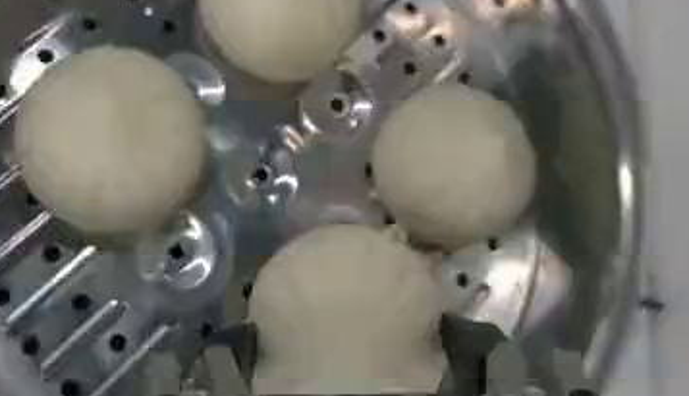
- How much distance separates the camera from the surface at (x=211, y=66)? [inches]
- It's 11.5 inches away.
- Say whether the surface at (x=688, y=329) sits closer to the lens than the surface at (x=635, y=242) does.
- No
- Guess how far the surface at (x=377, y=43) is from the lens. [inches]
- It's 12.3 inches away.
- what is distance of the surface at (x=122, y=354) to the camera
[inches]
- Its depth is about 10.1 inches.
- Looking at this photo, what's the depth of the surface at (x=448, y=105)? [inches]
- The surface at (x=448, y=105) sits about 10.9 inches away.
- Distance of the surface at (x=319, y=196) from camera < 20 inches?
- Yes
